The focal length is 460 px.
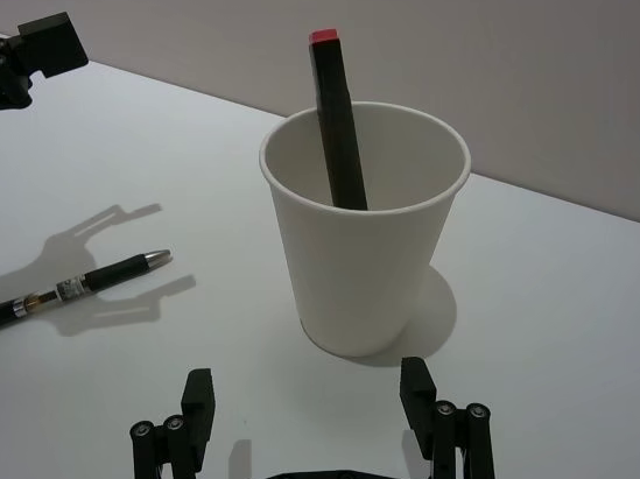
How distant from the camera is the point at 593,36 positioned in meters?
0.294

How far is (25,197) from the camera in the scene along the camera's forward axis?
0.373m

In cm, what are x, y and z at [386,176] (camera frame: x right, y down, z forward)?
(3.4, -3.2, 23.9)

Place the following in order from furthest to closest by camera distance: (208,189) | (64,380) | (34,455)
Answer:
(208,189)
(64,380)
(34,455)

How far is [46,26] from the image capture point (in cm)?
16.9

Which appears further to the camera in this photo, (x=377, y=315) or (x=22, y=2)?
(x=22, y=2)

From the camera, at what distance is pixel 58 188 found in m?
0.384

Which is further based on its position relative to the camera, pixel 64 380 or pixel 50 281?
pixel 50 281

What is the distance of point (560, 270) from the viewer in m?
0.312

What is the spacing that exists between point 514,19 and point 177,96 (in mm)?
341

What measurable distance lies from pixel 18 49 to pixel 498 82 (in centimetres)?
30.3

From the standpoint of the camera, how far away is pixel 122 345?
0.880 feet

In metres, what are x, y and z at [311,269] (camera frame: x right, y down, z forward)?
(-0.004, 0.013, 0.202)

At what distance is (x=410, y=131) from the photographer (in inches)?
8.68

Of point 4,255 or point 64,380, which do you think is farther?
point 4,255

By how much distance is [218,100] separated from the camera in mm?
489

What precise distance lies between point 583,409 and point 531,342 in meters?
0.043

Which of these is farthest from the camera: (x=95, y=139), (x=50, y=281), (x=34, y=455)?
(x=95, y=139)

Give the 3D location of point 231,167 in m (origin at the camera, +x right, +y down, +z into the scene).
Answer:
(-0.079, -0.064, 0.406)

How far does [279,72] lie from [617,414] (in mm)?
371

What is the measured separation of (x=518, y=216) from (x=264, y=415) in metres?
0.236

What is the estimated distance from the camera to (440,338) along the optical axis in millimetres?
275

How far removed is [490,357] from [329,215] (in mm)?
158
